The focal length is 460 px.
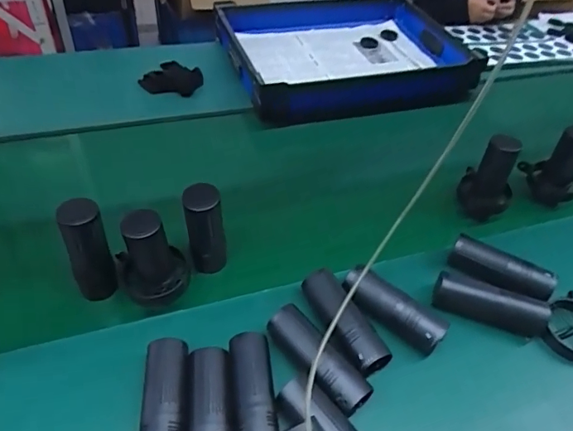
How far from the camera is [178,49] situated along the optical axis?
1214 millimetres

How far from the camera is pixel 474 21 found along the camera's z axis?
5.235ft

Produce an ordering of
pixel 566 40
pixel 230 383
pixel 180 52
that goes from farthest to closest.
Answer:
pixel 566 40 → pixel 180 52 → pixel 230 383

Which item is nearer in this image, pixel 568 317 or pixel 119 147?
pixel 568 317

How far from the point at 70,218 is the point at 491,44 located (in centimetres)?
147.7

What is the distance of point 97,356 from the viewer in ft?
2.15

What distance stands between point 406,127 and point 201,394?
35.29 inches

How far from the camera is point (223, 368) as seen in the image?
0.59 m

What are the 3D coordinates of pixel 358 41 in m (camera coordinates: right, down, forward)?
(0.223, -0.534, 1.420)

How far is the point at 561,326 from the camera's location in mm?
732

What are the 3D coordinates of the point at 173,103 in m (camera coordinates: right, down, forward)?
(-0.276, -0.274, 1.127)

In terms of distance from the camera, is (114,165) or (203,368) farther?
(114,165)

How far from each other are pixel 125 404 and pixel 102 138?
830 mm

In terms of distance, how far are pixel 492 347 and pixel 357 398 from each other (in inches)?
10.12

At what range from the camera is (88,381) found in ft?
2.14

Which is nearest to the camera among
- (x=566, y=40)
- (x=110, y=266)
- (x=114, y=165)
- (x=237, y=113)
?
(x=110, y=266)

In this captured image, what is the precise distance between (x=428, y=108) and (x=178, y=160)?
2.307ft

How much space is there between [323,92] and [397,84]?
20.4 cm

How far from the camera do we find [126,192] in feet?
4.86

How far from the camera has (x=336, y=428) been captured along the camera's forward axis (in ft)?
1.80

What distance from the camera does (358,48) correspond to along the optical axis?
4.488 ft

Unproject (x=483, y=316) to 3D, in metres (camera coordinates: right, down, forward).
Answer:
(0.310, 0.158, 0.724)

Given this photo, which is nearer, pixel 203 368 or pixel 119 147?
pixel 203 368
